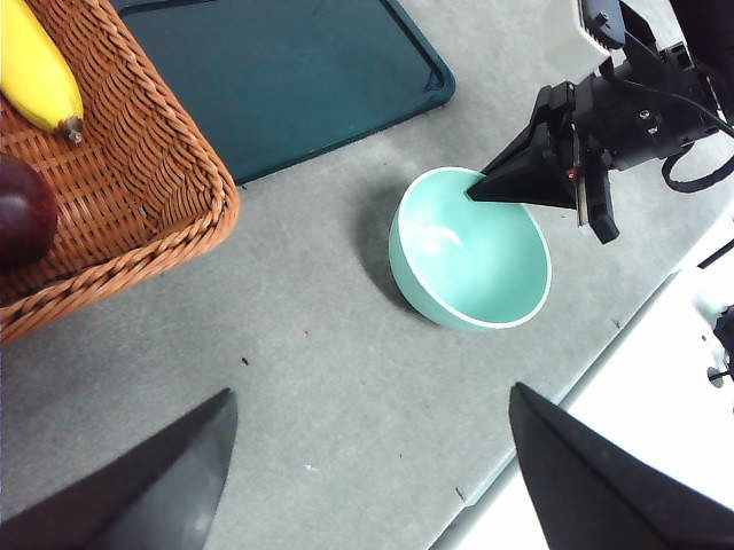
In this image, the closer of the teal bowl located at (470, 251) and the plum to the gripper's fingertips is the plum.
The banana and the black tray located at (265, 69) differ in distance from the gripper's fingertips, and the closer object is the banana.
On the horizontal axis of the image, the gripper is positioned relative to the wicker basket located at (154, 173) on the right.
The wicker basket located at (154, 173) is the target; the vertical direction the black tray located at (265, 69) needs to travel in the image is down.
